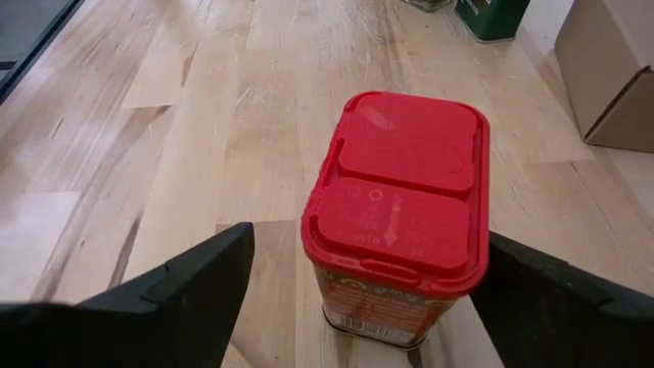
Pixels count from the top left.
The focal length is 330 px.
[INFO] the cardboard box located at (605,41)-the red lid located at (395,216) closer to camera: the red lid
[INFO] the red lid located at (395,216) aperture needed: 4.5 centimetres
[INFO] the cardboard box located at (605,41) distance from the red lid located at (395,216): 19.9 centimetres
